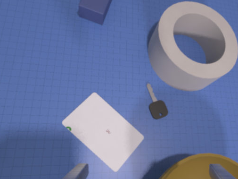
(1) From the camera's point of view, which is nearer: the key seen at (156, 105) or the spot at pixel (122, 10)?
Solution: The key seen at (156, 105)
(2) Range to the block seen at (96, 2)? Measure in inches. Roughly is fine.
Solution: About 11 inches
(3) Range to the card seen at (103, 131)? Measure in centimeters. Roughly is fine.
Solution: About 23 centimeters
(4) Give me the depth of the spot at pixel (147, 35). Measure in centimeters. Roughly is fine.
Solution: About 29 centimeters
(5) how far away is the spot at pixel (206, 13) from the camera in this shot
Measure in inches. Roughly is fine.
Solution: About 10 inches
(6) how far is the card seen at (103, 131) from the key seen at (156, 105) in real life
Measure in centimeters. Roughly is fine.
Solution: About 8 centimeters
